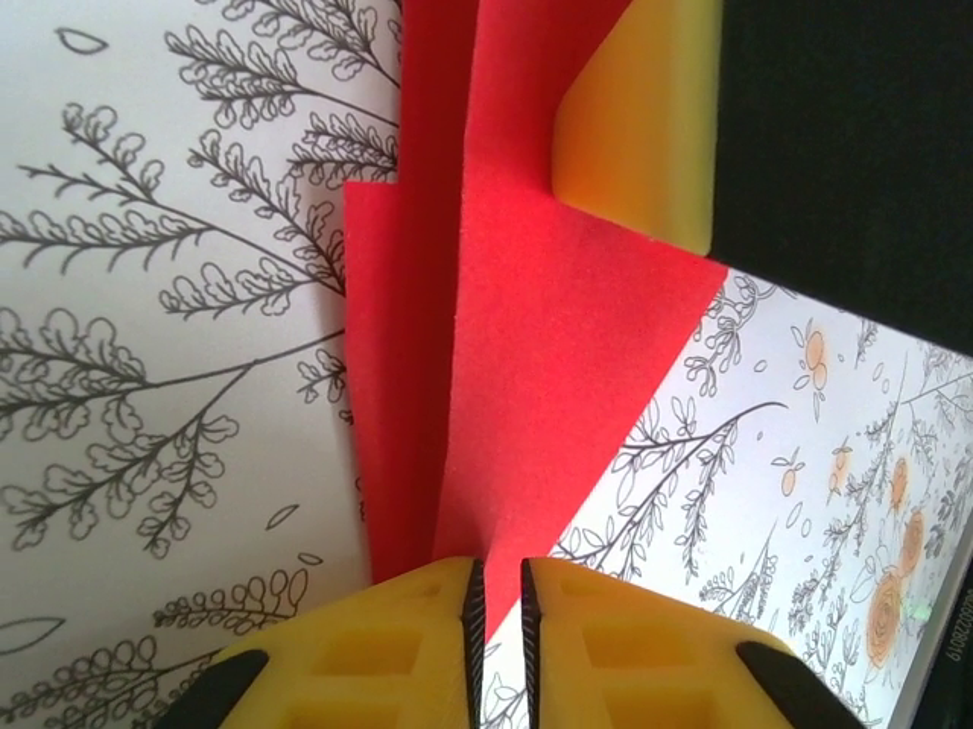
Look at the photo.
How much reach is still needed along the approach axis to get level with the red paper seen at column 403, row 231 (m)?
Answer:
0.018 m
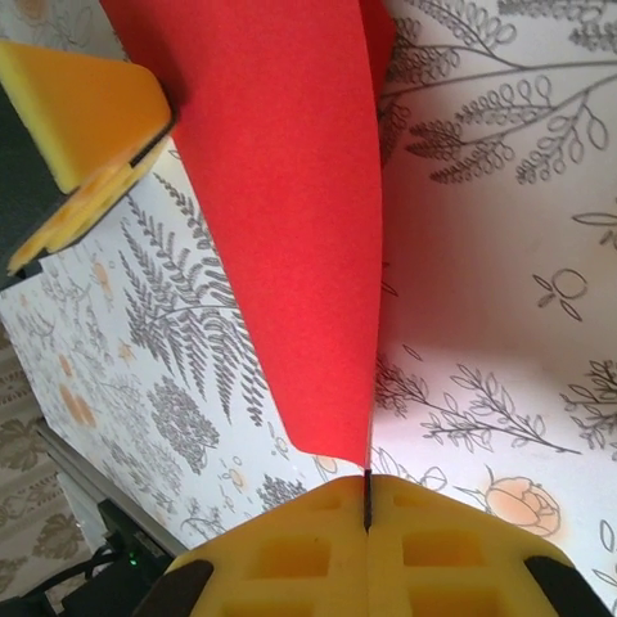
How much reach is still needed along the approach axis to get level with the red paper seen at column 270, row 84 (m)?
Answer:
0.052 m
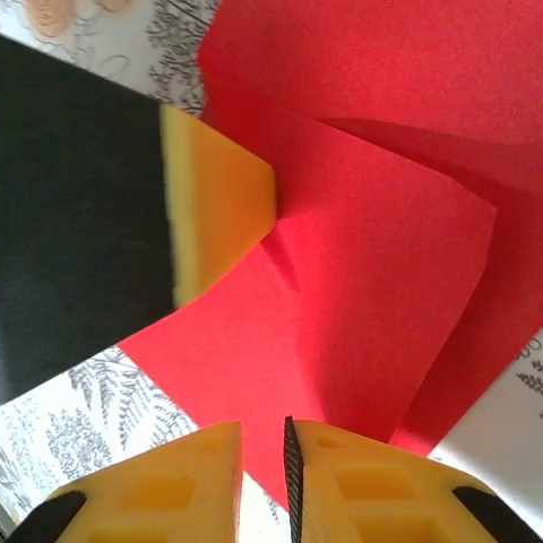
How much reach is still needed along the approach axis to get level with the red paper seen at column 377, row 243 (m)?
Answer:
0.018 m
